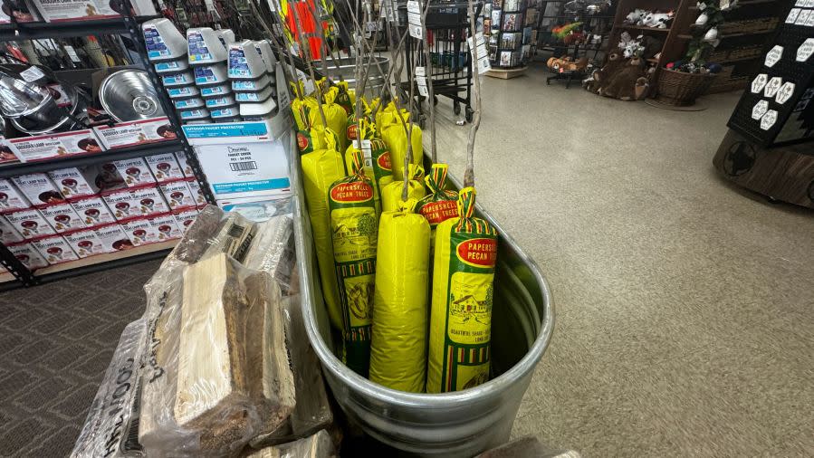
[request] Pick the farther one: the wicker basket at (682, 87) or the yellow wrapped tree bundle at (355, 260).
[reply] the wicker basket
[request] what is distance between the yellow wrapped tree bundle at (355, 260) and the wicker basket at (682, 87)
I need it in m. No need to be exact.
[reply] 3.54 metres
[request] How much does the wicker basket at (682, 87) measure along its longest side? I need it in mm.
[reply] 451 millimetres
